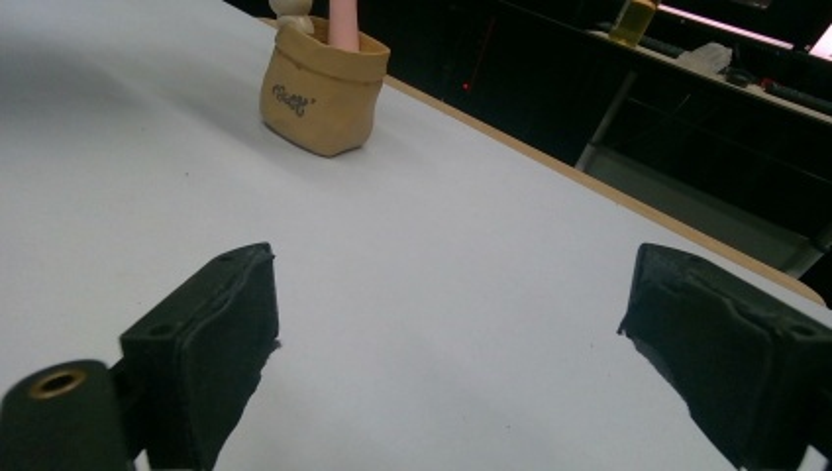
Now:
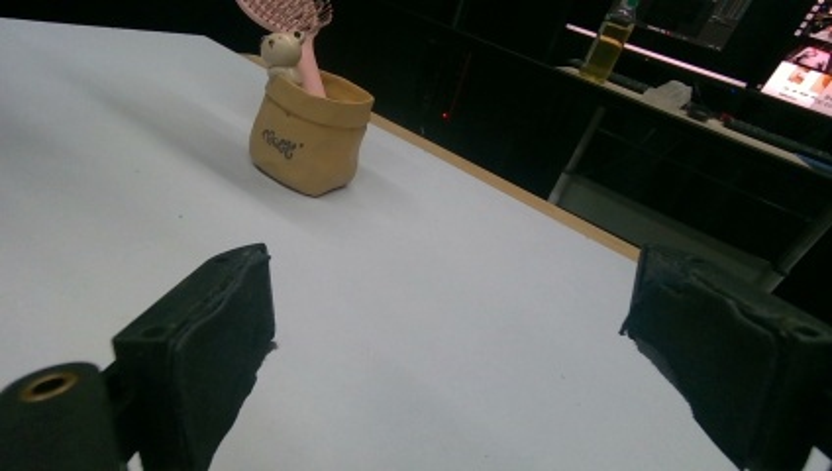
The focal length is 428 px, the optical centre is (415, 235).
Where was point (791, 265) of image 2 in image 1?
[831, 241]
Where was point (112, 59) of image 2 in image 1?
[120, 18]
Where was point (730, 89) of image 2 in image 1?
[775, 51]
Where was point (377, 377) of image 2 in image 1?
[393, 345]
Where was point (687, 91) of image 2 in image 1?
[727, 53]
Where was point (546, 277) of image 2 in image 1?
[575, 245]
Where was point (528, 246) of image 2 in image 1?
[556, 212]
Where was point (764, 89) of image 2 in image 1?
[813, 50]
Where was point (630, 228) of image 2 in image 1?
[658, 202]
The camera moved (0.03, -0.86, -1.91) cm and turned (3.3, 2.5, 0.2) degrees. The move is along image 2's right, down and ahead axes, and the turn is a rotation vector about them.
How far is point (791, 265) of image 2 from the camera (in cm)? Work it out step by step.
Match in image 1: (831, 241)
Lens distortion: small
Corrected for the turn = (831, 241) rotated by (-3.3, -2.5, -0.2) degrees = (797, 264)
Shift in x = 797 - 791 = 6 px, too small to triangulate
Depth ≈ 139.2 cm
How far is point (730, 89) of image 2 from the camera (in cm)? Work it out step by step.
Match in image 1: (775, 51)
Lens distortion: small
Corrected for the turn = (775, 51) rotated by (-3.3, -2.5, -0.2) degrees = (736, 84)
Shift in x = 736 - 730 = 6 px, too small to triangulate
Depth ≈ 134.2 cm
